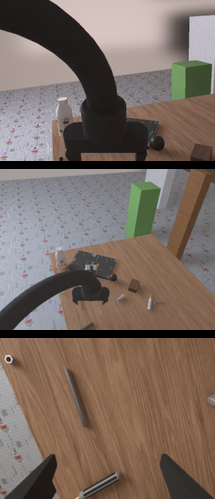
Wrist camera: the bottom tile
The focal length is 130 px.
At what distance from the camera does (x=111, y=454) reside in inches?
7.55

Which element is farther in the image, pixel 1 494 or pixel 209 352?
pixel 1 494

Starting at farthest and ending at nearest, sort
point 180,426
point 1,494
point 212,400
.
point 1,494 → point 180,426 → point 212,400

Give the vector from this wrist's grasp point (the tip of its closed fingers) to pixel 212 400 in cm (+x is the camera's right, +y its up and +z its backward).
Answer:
(12.5, 6.1, -3.4)

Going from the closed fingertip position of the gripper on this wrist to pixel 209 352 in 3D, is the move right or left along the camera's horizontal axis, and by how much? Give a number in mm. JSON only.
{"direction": "right", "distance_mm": 123}

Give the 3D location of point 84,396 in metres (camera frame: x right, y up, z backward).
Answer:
(-0.031, 0.029, -0.178)

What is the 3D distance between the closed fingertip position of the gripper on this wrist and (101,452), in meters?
0.068

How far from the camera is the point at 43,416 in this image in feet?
0.608

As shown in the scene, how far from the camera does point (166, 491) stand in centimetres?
20.0

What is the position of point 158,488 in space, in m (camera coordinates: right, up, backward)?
(0.077, -0.106, -0.199)

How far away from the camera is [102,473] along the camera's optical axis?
198 millimetres

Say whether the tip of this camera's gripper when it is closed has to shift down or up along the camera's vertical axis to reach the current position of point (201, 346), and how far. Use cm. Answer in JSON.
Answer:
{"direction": "up", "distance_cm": 12.6}

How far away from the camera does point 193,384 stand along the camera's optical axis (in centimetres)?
16.9

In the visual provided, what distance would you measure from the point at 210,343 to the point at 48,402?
21.7cm

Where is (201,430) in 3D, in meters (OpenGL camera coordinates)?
(0.128, -0.017, -0.180)

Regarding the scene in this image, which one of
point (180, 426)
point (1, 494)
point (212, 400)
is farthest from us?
point (1, 494)

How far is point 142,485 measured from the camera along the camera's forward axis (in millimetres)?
199

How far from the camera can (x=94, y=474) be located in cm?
19.9

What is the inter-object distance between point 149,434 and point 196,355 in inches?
4.51

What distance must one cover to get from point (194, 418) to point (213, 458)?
6.5 centimetres

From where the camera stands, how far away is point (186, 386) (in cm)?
17.0

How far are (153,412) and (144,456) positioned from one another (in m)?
0.064

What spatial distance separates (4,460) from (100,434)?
4.887 ft

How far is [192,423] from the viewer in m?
0.179

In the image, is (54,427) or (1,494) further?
(1,494)
